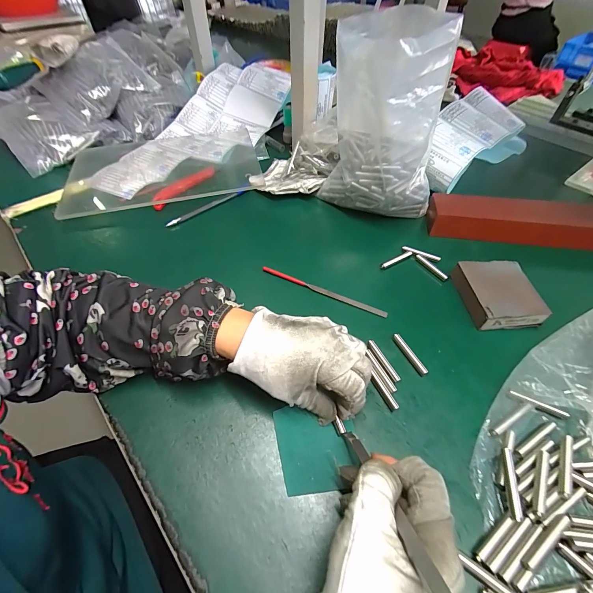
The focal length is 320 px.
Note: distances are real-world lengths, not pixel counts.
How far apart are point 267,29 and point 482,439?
1.538 meters

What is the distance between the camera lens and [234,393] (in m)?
0.293

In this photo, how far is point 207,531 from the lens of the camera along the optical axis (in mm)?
225

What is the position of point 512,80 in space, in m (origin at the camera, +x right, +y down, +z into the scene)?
(0.530, -0.529, 0.772)

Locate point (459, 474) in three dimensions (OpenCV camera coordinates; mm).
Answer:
(130, 142, 252)

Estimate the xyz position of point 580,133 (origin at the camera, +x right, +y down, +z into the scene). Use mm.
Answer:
(532, -307, 591)

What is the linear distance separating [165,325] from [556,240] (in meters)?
0.499

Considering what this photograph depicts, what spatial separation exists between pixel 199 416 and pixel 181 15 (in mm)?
2016

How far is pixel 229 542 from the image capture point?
0.222 m

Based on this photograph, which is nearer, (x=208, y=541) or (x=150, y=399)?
(x=208, y=541)

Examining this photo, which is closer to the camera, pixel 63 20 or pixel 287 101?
pixel 287 101

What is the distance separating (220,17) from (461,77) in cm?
116.0

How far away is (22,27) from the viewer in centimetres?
91.7

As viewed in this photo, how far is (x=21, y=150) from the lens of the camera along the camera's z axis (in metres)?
0.545

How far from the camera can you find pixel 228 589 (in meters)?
0.207

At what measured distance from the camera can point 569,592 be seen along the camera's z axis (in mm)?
205

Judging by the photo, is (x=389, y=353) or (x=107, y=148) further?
(x=107, y=148)

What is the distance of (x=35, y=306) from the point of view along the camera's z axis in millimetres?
254

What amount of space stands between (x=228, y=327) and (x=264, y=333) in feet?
0.100

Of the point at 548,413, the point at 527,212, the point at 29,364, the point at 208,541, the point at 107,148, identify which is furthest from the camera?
the point at 107,148

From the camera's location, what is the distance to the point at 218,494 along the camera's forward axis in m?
0.241

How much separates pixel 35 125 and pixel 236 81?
0.379 meters

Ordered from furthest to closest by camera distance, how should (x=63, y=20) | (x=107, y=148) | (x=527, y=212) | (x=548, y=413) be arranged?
(x=63, y=20)
(x=107, y=148)
(x=527, y=212)
(x=548, y=413)
